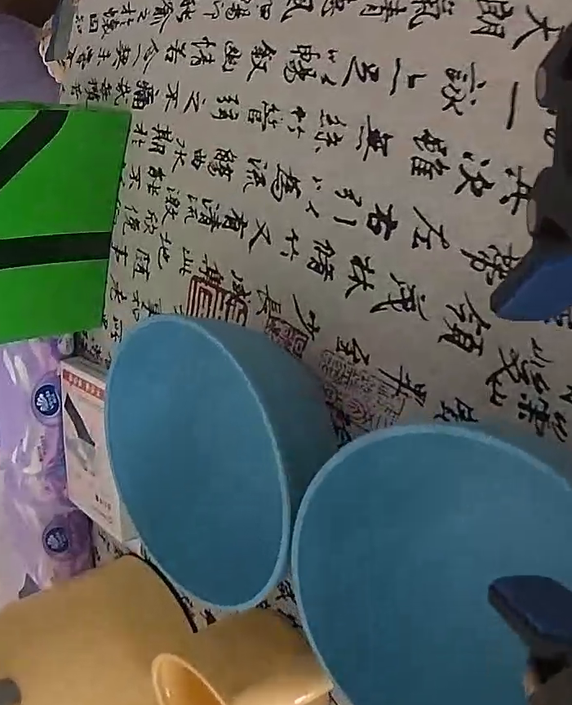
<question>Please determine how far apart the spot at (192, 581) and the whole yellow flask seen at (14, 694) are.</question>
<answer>approx. 168 mm</answer>
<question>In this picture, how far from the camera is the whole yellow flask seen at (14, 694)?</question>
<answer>approx. 327 mm</answer>
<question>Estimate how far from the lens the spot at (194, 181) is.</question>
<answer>approx. 357 mm</answer>
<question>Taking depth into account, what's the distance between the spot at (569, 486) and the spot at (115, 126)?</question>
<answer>approx. 373 mm</answer>
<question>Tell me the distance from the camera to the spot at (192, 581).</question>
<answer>approx. 302 mm</answer>
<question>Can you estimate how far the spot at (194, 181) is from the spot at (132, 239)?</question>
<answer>approx. 82 mm</answer>
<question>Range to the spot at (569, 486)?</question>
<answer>approx. 149 mm</answer>
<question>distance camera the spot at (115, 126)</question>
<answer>approx. 397 mm</answer>
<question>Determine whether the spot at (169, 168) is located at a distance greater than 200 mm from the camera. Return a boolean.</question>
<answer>true</answer>
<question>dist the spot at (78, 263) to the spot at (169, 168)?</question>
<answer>approx. 105 mm</answer>
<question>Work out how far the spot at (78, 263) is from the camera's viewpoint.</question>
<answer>approx. 427 mm</answer>
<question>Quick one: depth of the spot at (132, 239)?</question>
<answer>approx. 415 mm</answer>
